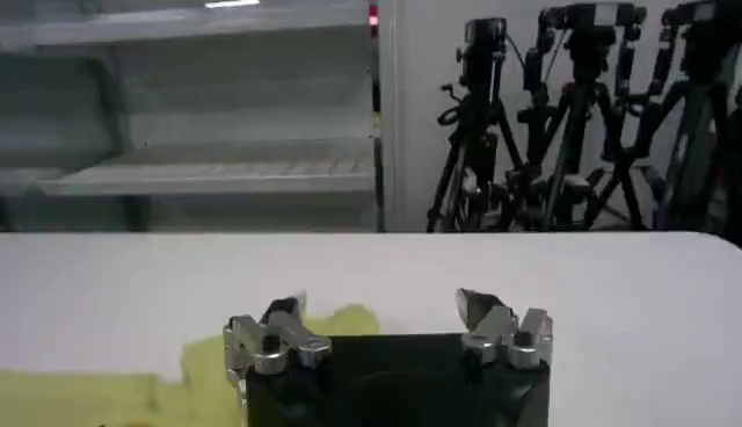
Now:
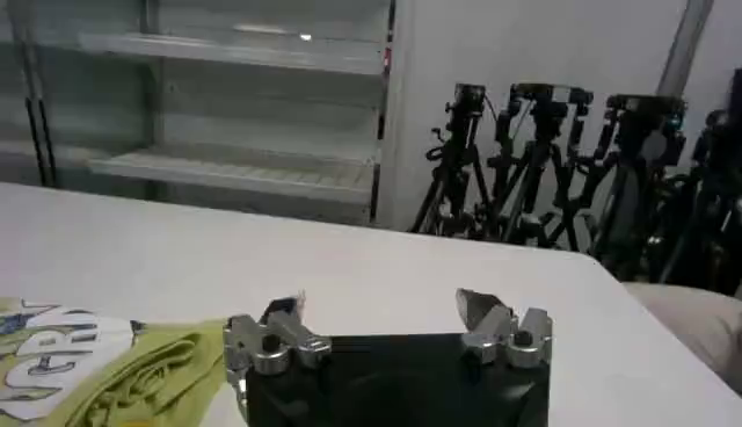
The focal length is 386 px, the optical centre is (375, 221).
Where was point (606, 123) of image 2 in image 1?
[663, 47]
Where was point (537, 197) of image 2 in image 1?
[582, 153]
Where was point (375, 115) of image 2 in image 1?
[368, 83]
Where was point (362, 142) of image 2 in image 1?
[358, 116]
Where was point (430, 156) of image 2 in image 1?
[444, 120]
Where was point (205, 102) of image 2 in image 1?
[173, 95]
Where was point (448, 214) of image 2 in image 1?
[474, 188]
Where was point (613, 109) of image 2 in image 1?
[672, 27]
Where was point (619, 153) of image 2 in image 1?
[688, 82]
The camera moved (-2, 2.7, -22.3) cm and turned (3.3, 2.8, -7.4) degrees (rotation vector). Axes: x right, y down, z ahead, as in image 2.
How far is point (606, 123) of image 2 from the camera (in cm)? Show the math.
Match in image 1: (663, 47)
Lens distortion: small
Corrected for the turn = (663, 47) rotated by (-3.3, -2.8, 7.4) degrees = (646, 113)
Disparity in x = 646 - 606 = 40 px
Pixels from centre = 646 - 375 = 271 px
Depth = (focal length × move right - pixels from centre × move ahead) / disparity = (386 × (-2) - 271 × (-22.3)) / 40 = (-772 - (-6043.3)) / 40 = 5271.3 / 40 = 131.8 cm
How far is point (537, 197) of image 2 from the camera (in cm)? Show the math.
Match in image 1: (582, 153)
Lens distortion: small
Corrected for the turn = (582, 153) rotated by (-3.3, -2.8, 7.4) degrees = (562, 202)
Disparity in x = 562 - 537 = 25 px
Pixels from centre = 562 - 375 = 187 px
Depth = (focal length × move right - pixels from centre × move ahead) / disparity = (386 × (-2) - 187 × (-22.3)) / 25 = (-772 - (-4170.1)) / 25 = 3398.1 / 25 = 135.9 cm
